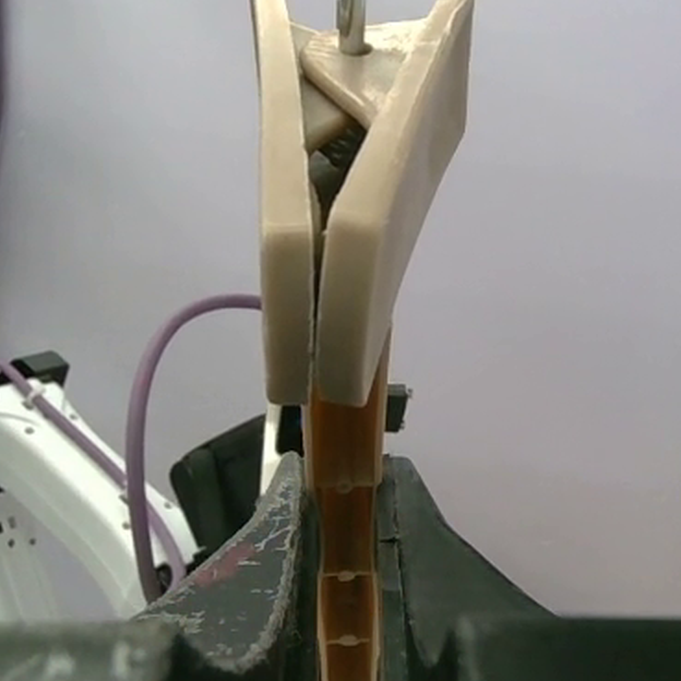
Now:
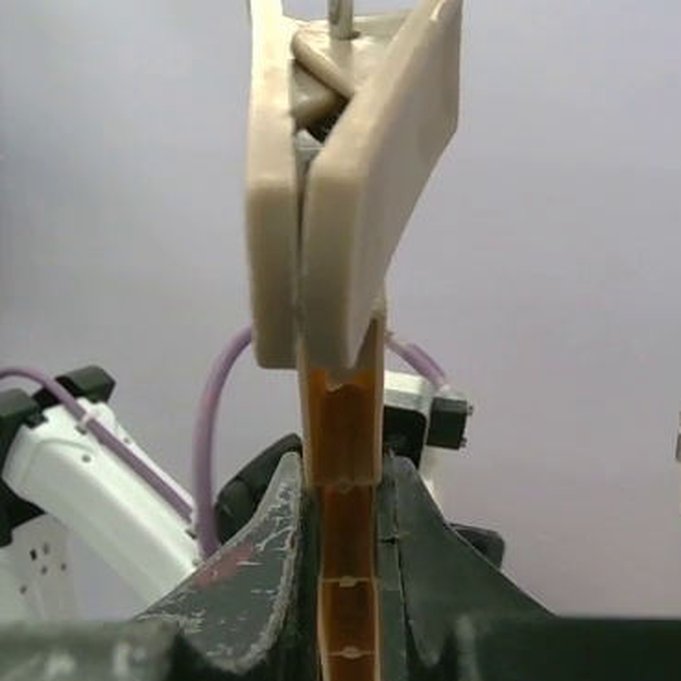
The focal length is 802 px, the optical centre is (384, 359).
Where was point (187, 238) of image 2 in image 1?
[203, 226]
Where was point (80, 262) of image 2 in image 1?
[94, 244]
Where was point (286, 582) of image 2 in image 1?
on the gripper
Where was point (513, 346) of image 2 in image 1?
[524, 349]
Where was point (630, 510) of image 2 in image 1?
[631, 517]
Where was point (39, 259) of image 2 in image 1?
[54, 239]
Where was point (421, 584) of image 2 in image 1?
on the gripper
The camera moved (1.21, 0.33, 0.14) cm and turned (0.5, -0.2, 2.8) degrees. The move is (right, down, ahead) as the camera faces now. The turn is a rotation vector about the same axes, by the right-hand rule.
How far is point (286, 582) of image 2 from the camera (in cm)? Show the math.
Same point in image 1: it moves with the camera, so can't triangulate
Depth by eye ≈ 8.7 cm
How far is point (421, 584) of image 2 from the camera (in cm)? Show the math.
Same point in image 1: it moves with the camera, so can't triangulate
Depth by eye ≈ 8.5 cm
